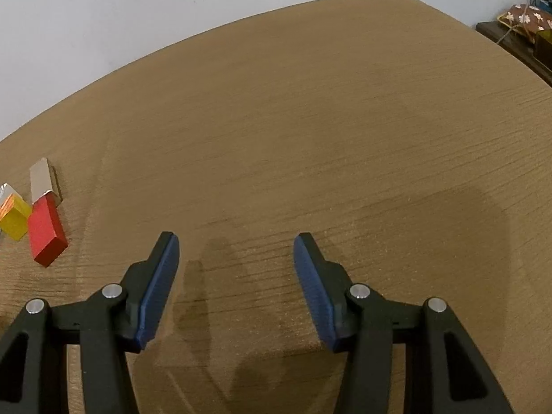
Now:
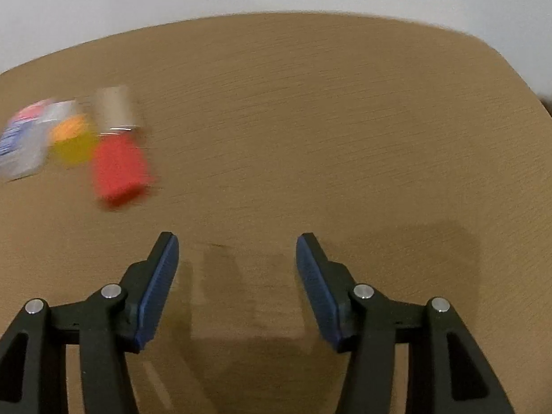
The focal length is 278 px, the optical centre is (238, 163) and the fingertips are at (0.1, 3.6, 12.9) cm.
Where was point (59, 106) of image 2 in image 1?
[0, 190]
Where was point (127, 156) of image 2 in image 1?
[47, 219]
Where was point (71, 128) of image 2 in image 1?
[10, 206]
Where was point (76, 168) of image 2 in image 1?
[23, 239]
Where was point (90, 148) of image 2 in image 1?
[25, 219]
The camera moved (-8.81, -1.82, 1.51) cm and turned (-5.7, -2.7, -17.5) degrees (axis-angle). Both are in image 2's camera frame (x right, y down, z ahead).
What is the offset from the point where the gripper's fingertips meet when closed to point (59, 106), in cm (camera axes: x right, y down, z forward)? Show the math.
Same point in image 1: (0, 190)
Lens distortion: too large to triangulate
Depth ~ 24.5 cm
Right of the camera ~ -19.0 cm
Down from the camera ~ -6.0 cm
From the fingertips = (right, down, depth) - fingertips = (-19.0, -6.0, 24.5) - (0.1, 3.6, 12.9) = (-19.1, -9.6, 11.6) cm
Would closing now pinch that exact spot? no
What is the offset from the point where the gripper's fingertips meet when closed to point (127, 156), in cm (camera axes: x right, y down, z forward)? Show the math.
Same point in image 1: (47, 219)
Lens distortion: too large to triangulate
Depth ~ 21.0 cm
Right of the camera ~ -8.9 cm
Down from the camera ~ -0.5 cm
From the fingertips = (right, down, depth) - fingertips = (-8.9, -0.5, 21.0) - (0.1, 3.6, 12.9) = (-9.0, -4.1, 8.1) cm
Would closing now pinch that exact spot? no
